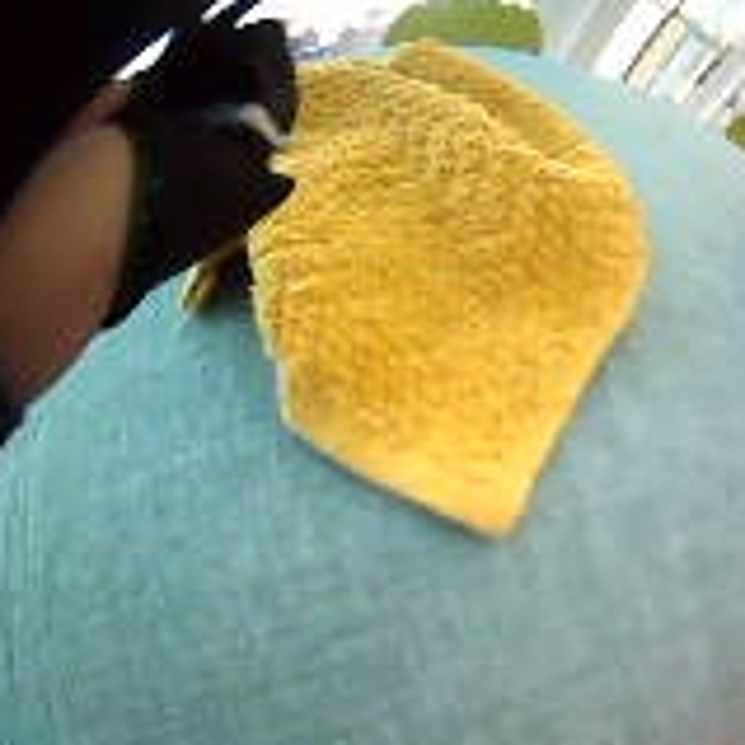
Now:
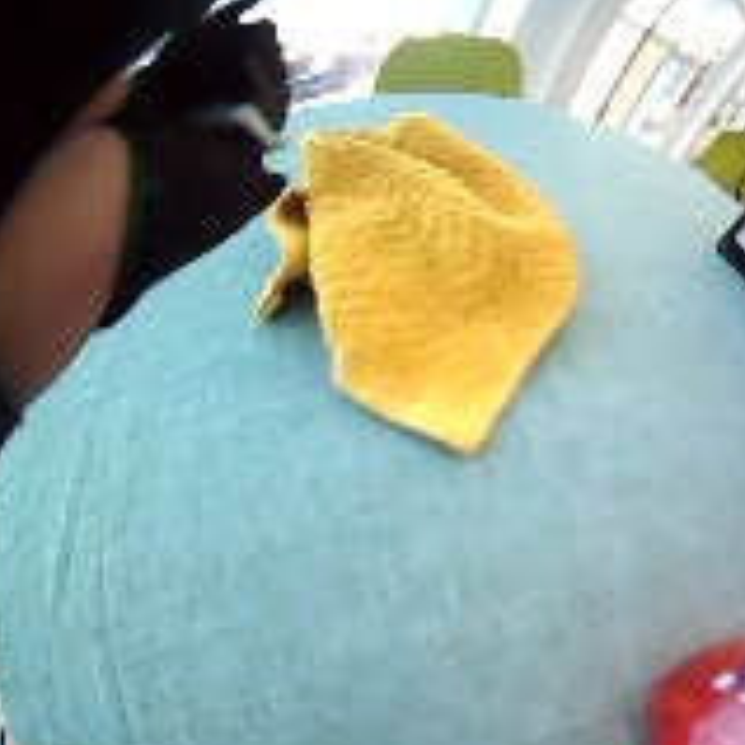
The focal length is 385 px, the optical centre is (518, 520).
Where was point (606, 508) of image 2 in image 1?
[684, 602]
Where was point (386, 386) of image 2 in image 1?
[363, 424]
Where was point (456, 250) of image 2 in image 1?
[478, 199]
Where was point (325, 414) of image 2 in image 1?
[273, 471]
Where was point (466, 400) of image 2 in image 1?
[492, 447]
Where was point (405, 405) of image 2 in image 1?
[394, 456]
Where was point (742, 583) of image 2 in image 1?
out of view
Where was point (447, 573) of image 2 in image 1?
[471, 722]
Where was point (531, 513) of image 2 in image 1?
[589, 622]
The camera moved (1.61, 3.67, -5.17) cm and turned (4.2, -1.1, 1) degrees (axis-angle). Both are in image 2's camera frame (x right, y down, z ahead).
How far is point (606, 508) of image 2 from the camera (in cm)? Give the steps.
In image 1: (684, 602)
Lens distortion: too large to triangulate
Estimated depth: about 15.6 cm
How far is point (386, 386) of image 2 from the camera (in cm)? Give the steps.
In image 1: (363, 424)
Lens distortion: too large to triangulate
Estimated depth: about 14.1 cm
